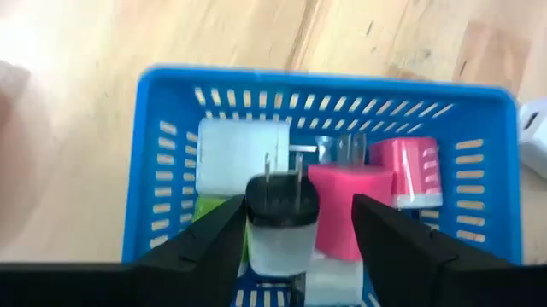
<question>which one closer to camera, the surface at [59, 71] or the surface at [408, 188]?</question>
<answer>the surface at [408, 188]</answer>
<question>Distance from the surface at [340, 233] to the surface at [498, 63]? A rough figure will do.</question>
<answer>0.15 meters</answer>
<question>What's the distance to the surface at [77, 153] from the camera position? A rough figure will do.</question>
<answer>0.16 meters</answer>
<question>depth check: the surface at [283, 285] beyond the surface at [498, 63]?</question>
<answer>no</answer>
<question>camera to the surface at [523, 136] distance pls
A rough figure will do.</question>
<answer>0.15 meters</answer>
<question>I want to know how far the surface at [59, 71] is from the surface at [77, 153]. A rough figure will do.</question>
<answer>0.05 meters</answer>
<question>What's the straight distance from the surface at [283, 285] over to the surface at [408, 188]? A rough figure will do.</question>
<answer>0.08 meters</answer>
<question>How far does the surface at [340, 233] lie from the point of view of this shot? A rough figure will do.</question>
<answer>0.12 meters</answer>
